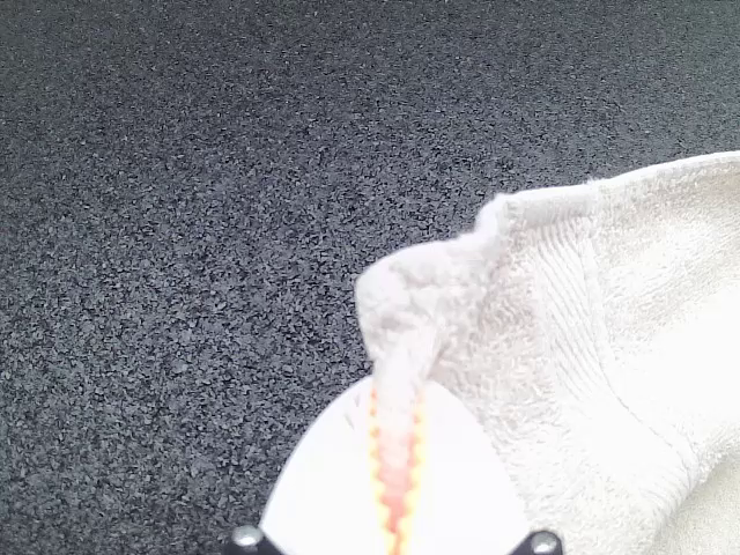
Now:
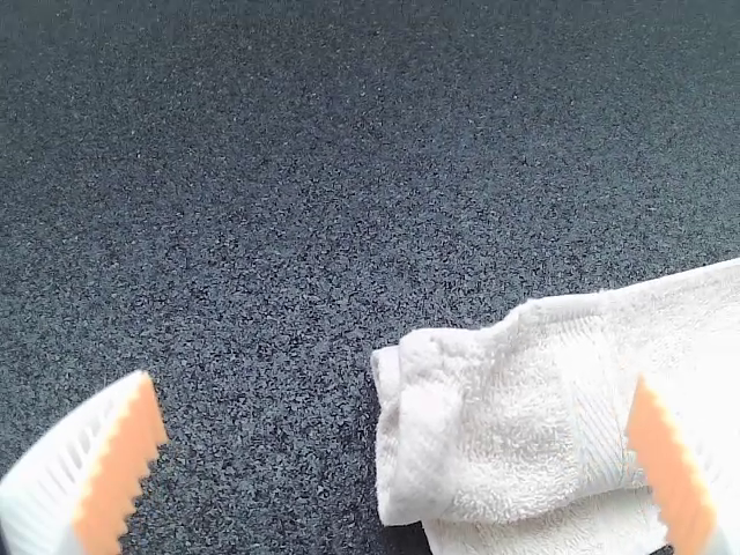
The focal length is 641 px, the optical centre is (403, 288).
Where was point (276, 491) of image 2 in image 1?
out of view
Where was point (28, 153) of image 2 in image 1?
out of view
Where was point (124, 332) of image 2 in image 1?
out of view
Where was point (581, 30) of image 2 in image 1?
[602, 85]
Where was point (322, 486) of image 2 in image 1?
out of view
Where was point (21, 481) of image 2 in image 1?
on the gripper
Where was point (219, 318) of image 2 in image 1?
out of view
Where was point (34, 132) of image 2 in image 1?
out of view
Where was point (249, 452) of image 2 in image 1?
out of view
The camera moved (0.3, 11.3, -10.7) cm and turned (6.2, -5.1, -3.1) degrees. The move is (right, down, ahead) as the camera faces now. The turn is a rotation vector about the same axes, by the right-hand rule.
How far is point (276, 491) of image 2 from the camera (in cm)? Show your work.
In image 1: out of view, so can't triangulate
Estimated depth ≈ 21.1 cm
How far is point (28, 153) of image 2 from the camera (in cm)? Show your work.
In image 1: out of view, so can't triangulate
Estimated depth ≈ 28.0 cm
